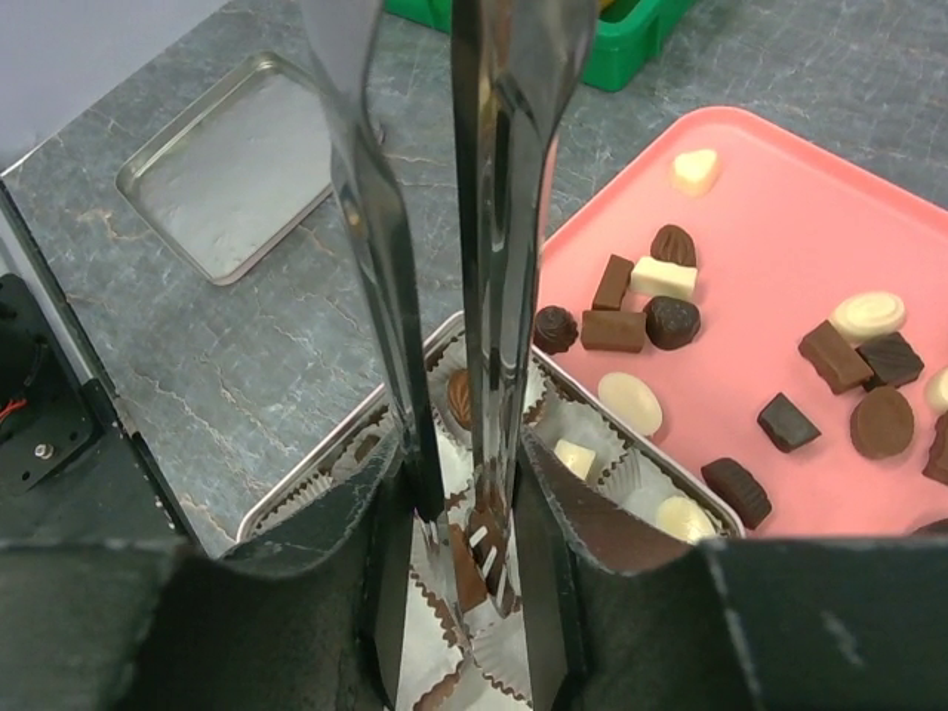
How far must you still advance to be level with the pink tray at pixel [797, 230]? Measure in cm. A rough figure will do.

20 centimetres

how much left or right till im lined up with the pink tray
Measure in cm. A rough figure will do.

right 20 centimetres

